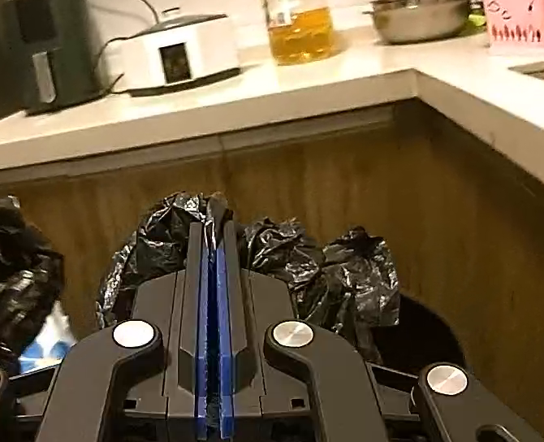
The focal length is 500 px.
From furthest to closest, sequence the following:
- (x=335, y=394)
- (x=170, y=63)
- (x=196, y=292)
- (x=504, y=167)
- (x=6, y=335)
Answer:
(x=170, y=63), (x=504, y=167), (x=6, y=335), (x=196, y=292), (x=335, y=394)

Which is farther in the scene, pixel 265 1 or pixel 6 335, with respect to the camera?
pixel 265 1

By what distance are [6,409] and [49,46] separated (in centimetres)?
115.3

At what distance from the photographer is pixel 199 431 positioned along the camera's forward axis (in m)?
0.076

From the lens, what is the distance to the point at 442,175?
777mm

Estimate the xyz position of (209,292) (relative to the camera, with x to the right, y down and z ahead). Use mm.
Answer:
(-13, 15, 105)

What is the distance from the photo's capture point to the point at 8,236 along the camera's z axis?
0.172m

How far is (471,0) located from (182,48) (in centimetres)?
68.1

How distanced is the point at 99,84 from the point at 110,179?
1.369 feet

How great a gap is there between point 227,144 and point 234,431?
751 millimetres

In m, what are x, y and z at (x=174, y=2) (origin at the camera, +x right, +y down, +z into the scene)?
(-0.252, -0.572, 1.198)

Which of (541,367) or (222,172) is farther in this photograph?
(222,172)

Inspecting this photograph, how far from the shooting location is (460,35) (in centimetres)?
104.7

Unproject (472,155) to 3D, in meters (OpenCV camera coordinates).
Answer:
(0.270, -0.076, 0.621)

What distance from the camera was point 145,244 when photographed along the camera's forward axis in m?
0.133

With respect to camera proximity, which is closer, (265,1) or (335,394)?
(335,394)

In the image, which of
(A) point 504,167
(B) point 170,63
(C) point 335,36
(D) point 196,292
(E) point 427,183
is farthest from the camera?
(C) point 335,36

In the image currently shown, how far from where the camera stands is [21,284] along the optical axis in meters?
0.171

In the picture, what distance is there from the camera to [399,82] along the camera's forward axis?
74.4 centimetres

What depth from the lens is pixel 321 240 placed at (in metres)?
0.875

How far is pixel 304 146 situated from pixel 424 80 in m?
0.226

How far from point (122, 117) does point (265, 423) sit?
0.808 m

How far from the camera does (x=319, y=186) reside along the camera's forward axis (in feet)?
2.744
